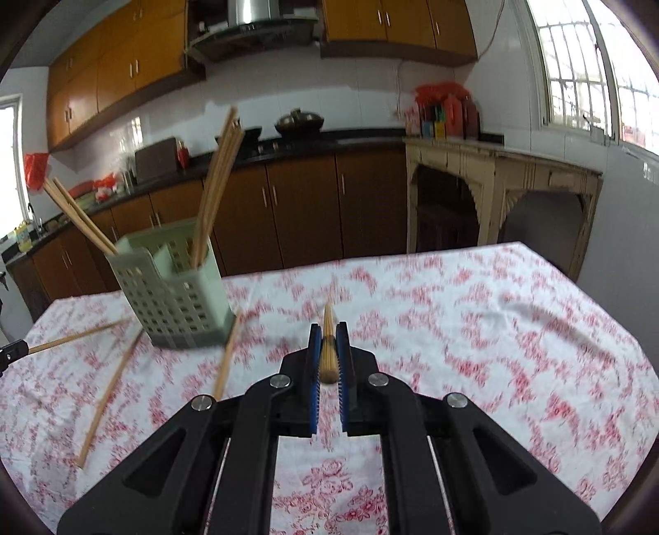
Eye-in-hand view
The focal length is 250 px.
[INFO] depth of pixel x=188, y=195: 1.28 metres
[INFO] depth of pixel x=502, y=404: 0.17 metres
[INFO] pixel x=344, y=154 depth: 1.29 metres
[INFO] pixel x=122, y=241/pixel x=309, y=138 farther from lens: pixel x=309, y=138
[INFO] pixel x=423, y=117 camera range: 1.60 metres
